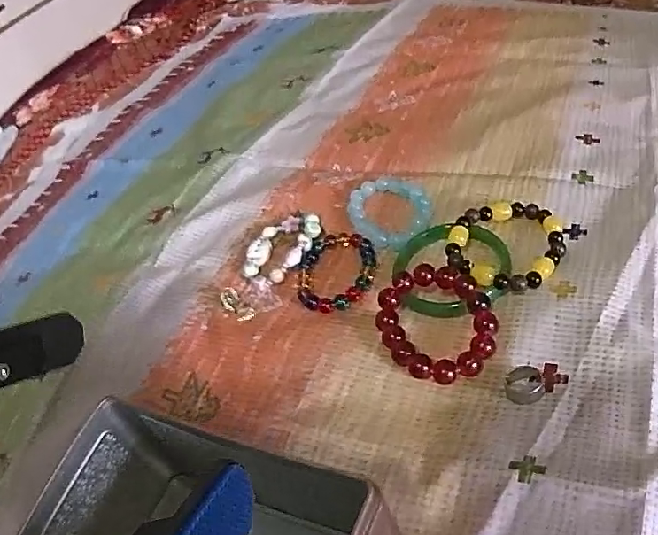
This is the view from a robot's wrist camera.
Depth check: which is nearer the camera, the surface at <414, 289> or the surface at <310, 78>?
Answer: surface at <414, 289>
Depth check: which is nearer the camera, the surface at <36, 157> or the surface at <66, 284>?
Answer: surface at <66, 284>
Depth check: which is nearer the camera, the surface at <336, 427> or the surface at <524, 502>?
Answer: surface at <524, 502>
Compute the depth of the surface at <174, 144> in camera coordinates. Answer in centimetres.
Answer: 56.1
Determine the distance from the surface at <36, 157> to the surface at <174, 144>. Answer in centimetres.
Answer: 28.9
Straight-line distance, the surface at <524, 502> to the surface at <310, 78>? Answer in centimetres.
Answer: 51.8
